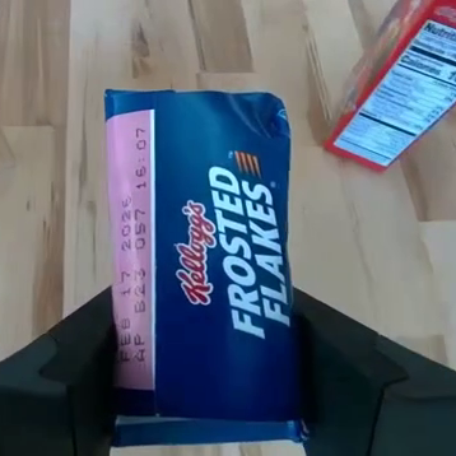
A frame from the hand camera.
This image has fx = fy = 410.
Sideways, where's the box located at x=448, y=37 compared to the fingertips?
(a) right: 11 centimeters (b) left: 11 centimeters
a
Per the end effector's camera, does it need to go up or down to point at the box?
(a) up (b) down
a
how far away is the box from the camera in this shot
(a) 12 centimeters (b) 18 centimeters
b
